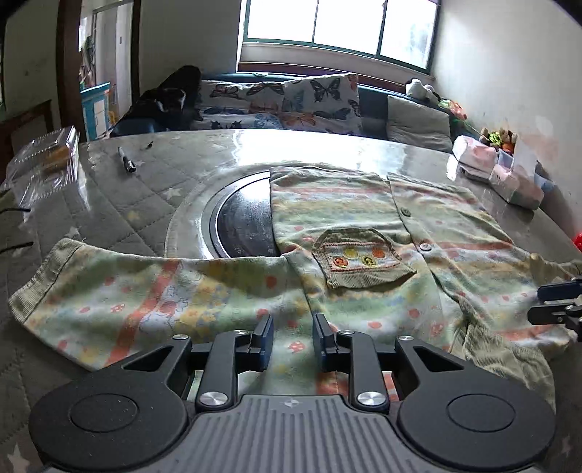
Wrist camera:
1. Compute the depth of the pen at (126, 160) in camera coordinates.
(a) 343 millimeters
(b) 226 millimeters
(a)
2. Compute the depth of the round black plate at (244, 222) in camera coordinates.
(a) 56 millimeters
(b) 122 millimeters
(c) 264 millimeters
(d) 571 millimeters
(c)
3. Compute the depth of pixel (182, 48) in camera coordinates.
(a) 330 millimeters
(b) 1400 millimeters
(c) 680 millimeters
(b)
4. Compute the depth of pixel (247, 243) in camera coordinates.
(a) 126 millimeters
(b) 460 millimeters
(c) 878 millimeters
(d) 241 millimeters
(d)
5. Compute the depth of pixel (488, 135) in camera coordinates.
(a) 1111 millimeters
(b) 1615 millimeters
(b)
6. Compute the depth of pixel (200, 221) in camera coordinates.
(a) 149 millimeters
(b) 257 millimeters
(b)
